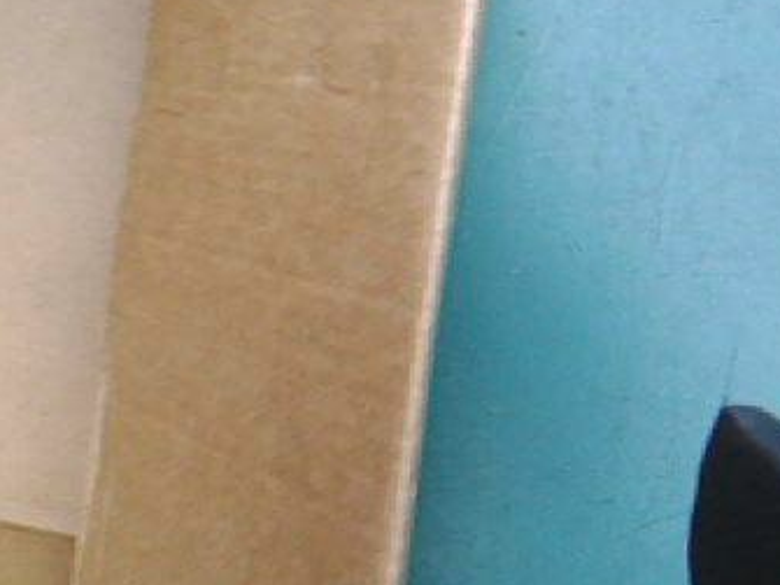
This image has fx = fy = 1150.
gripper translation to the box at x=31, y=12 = 8.1 cm left, 0.5 cm up and 20.2 cm forward
